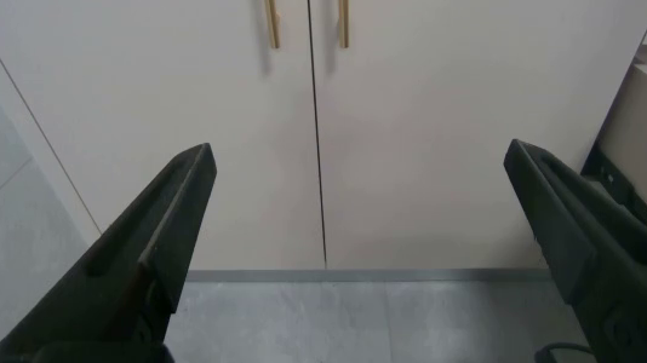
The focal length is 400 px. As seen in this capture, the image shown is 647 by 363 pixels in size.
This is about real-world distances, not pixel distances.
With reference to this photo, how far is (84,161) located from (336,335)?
1.813 feet

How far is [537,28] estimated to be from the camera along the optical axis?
464 mm

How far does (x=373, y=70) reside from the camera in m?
0.50

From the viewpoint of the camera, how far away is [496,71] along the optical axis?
50.3 centimetres

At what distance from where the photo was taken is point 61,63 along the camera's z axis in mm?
496

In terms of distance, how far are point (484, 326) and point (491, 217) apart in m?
0.26

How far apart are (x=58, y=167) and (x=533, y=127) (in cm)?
71.9

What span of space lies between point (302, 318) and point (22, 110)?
1.973 ft

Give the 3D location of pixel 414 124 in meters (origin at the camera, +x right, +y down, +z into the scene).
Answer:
(0.131, -0.083, 0.557)

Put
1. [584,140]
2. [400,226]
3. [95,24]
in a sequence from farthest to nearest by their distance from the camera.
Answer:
[400,226] → [584,140] → [95,24]

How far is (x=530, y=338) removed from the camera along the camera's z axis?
0.77 m

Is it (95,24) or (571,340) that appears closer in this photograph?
(95,24)

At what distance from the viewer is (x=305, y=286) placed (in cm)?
86.7

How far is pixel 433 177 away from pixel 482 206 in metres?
0.12

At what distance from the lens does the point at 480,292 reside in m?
0.84

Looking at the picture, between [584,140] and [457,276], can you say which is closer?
[584,140]

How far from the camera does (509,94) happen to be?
52.5 centimetres

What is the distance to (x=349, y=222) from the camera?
0.69 meters

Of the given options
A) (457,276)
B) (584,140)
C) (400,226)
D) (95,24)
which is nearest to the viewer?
(95,24)

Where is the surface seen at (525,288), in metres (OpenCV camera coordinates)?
(0.441, 0.235, 0.843)

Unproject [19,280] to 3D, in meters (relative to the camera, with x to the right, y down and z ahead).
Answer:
(-0.439, 0.143, 0.569)

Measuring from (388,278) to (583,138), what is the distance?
475 mm

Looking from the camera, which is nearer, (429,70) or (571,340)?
(429,70)
